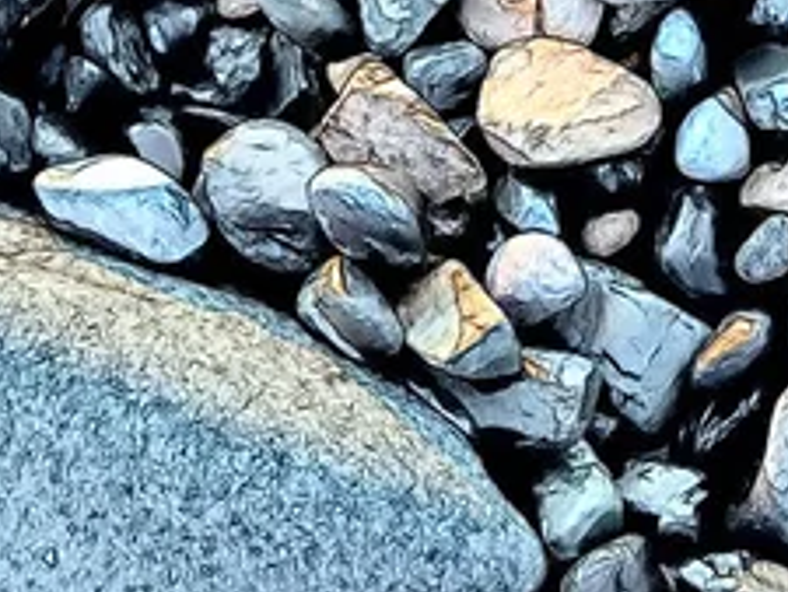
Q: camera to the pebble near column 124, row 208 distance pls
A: around 78 centimeters
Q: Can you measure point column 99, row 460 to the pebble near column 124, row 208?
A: around 6 centimeters
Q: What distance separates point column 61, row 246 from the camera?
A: around 78 centimeters
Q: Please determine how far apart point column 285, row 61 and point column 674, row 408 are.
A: around 13 centimeters
